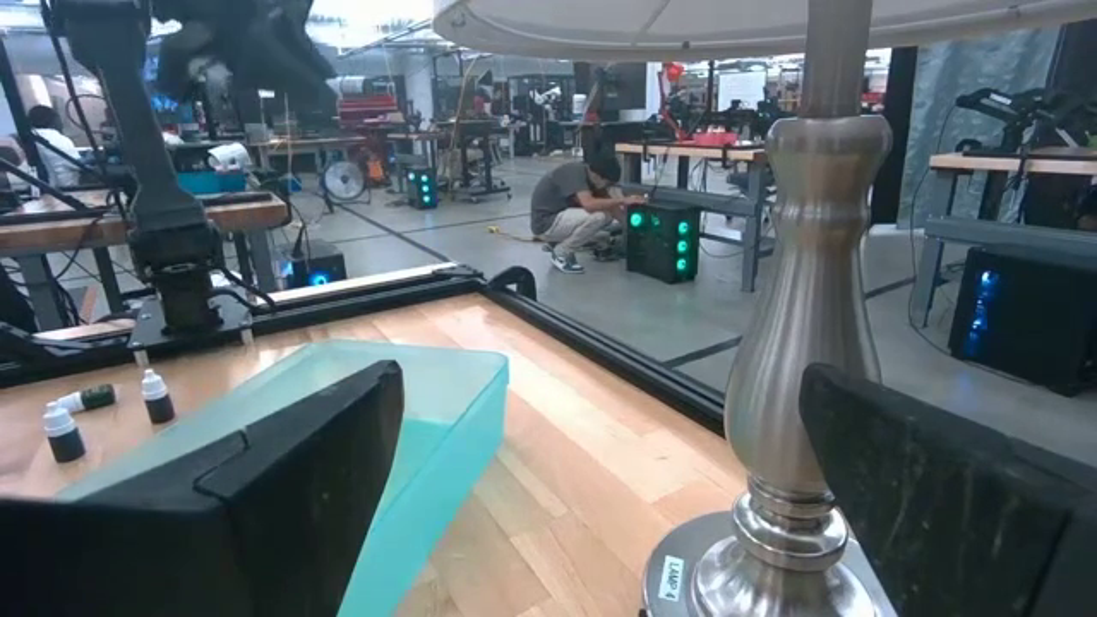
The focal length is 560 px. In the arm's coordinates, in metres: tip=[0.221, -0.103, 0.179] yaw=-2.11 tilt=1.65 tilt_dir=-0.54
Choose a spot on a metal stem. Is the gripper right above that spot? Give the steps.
Metal stem: at (775, 377)
Where the gripper would land: below the picture
Offset right in the picture ~ 0.074 m
Offset up in the picture ~ 0.094 m
Picture right, in the arm's axes = (cos(yaw), sin(yaw)) = (cos(-2.11), sin(-2.11)) = (-0.513, -0.858)
Picture up, in the arm's axes = (-sin(yaw), cos(yaw)) = (0.858, -0.513)
Move = offset right * picture right + offset up * picture up = 0.074 * (-0.513, -0.858) + 0.094 * (0.858, -0.513) = (0.043, -0.112) m
New position = tip + move = (0.221, -0.103) + (0.043, -0.112) = (0.264, -0.215) m
Distance to move = sqrt(0.043**2 + (-0.112)**2) = 0.120 m
Lined up (within 0.02 m)? 0.120 >= 0.02, so no
